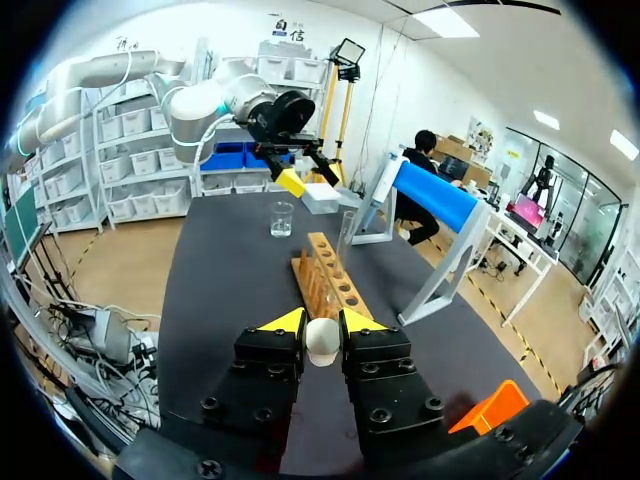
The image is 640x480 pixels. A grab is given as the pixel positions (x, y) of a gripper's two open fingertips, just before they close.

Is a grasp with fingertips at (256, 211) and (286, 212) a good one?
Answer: No

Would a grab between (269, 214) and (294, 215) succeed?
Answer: Yes

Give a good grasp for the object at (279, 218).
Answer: [[267, 216], [295, 217]]

